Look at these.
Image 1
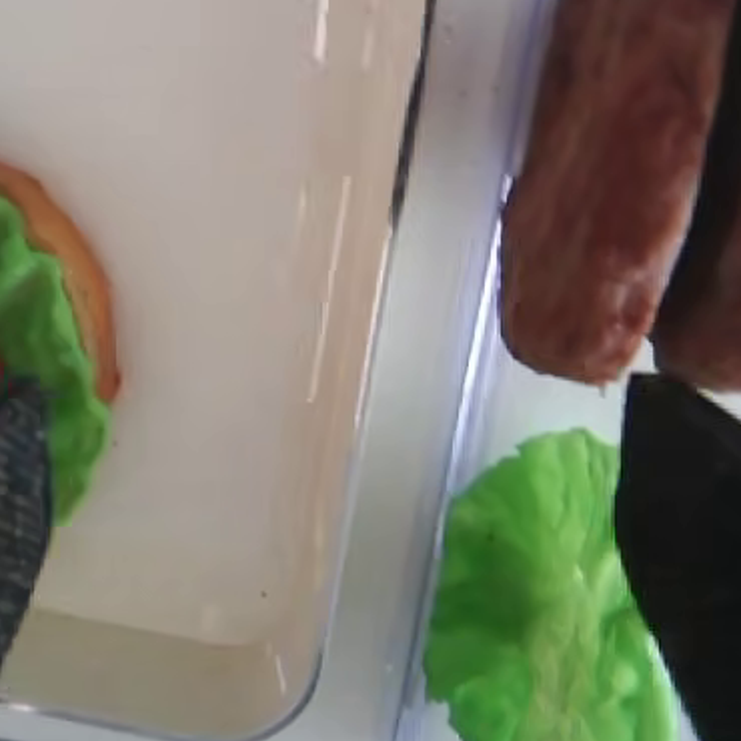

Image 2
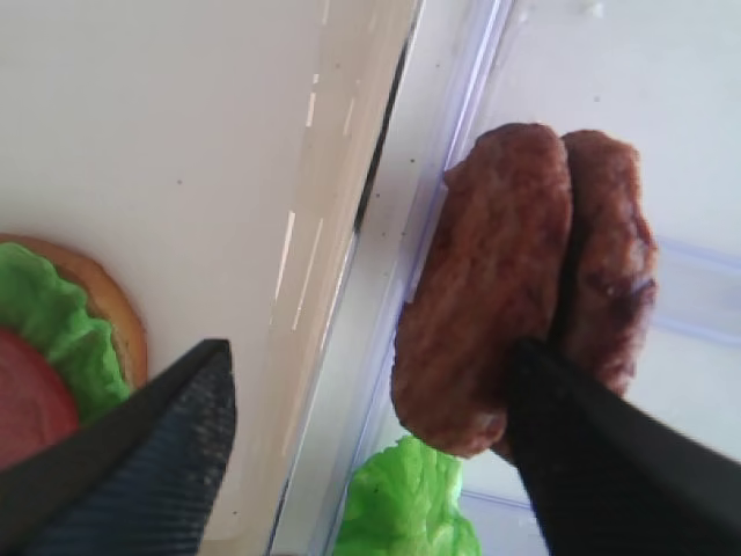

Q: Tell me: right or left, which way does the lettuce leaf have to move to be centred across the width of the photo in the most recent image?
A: right
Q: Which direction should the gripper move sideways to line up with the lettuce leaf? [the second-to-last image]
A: right
